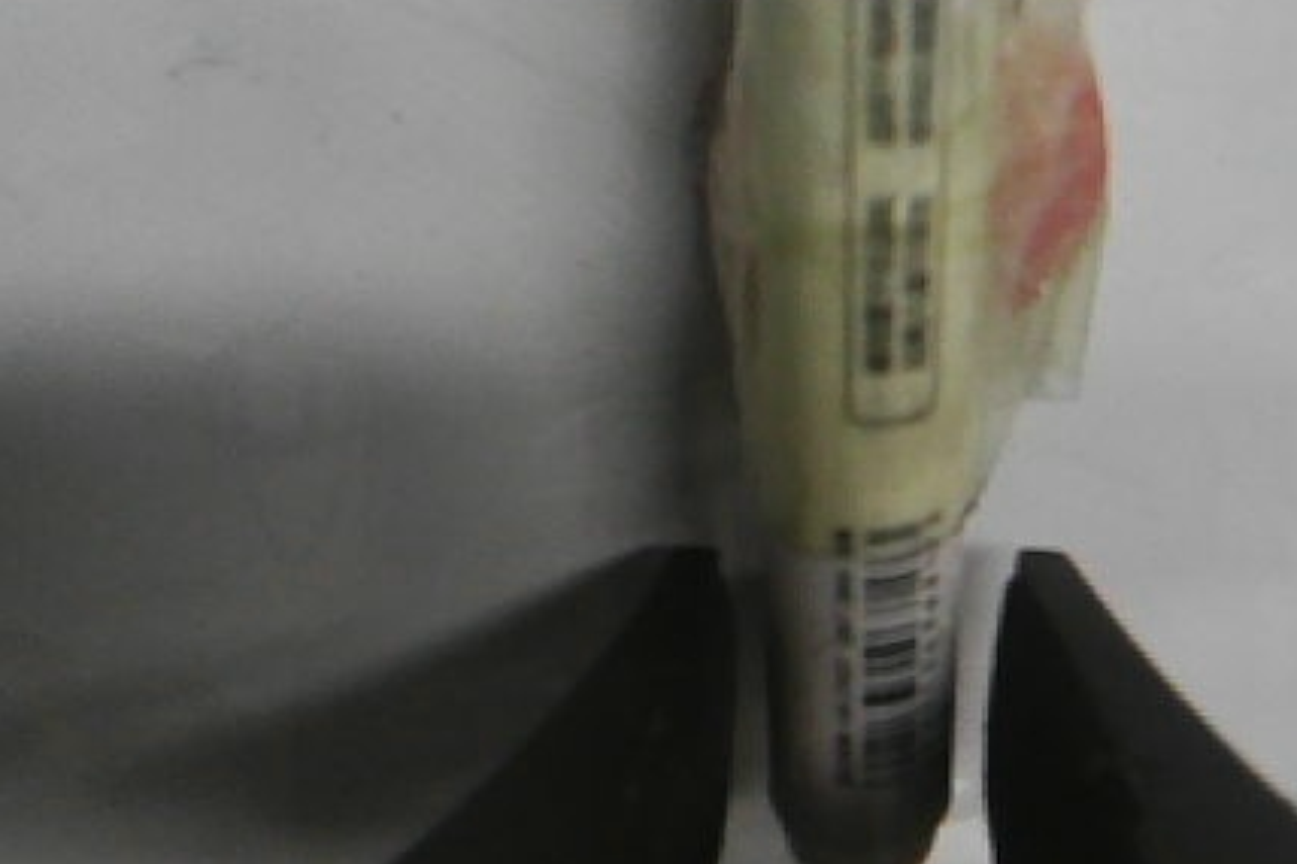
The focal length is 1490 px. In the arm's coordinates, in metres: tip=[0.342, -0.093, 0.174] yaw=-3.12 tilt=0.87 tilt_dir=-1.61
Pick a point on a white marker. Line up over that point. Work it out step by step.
White marker: pixel (883, 174)
Spot straight below the gripper: (863, 658)
Gap right in the picture: about -0.005 m
Gap up in the picture: about 0.016 m
Picture right, in the arm's axes = (cos(yaw), sin(yaw)) = (cos(-3.12), sin(-3.12)) = (-1.000, -0.022)
Picture up, in the arm's axes = (-sin(yaw), cos(yaw)) = (0.022, -1.000)
Move = gap right * picture right + gap up * picture up = -0.005 * (-1.000, -0.022) + 0.016 * (0.022, -1.000) = (0.005, -0.016) m
New position = tip + move = (0.342, -0.093) + (0.005, -0.016) = (0.347, -0.109) m
Length of the move = sqrt(0.005^2 + (-0.016)^2) = 0.017 m
Lined up before the move (within 0.02 m)? 0.017 < 0.02, so yes
